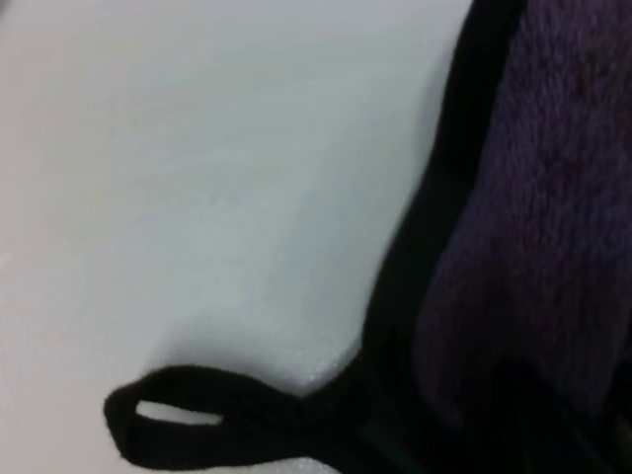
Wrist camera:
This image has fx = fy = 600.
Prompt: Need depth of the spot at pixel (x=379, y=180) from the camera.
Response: Roughly 14.9 centimeters from the viewpoint.

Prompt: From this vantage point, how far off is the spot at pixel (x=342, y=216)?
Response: About 14.9 centimeters.

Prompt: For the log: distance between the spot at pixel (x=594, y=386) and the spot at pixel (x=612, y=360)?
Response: About 0.7 centimeters apart.

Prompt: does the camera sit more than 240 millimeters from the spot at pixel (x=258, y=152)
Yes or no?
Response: No

